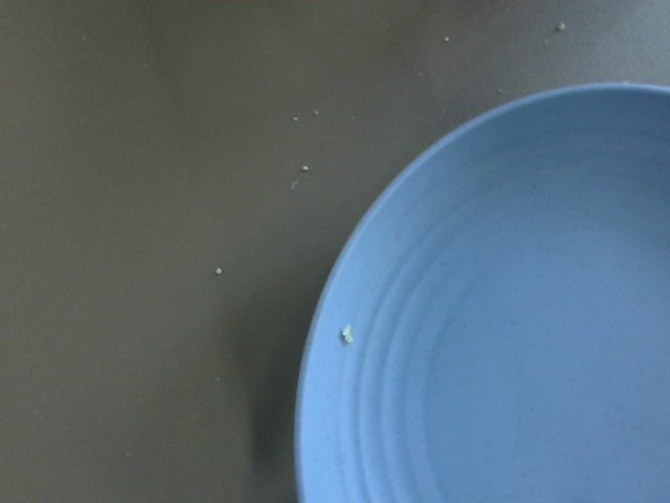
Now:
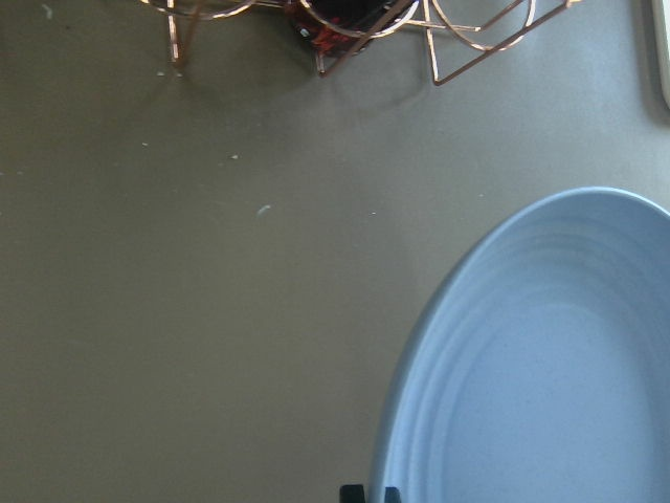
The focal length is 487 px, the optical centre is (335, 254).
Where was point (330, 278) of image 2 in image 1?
out of view
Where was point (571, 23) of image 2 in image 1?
out of view
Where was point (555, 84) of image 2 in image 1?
out of view
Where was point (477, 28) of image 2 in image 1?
out of view
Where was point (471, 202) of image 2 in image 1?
out of view
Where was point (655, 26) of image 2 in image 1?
out of view
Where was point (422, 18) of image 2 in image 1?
out of view
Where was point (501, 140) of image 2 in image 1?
out of view
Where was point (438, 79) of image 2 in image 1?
out of view
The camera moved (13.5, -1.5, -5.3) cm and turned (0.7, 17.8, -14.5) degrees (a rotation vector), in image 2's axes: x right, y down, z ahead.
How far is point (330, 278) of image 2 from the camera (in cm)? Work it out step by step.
Match in image 1: out of view, so can't triangulate
Estimated depth ≈ 30.6 cm
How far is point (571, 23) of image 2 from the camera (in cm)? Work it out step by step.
Match in image 1: out of view, so can't triangulate
Estimated depth ≈ 41.5 cm
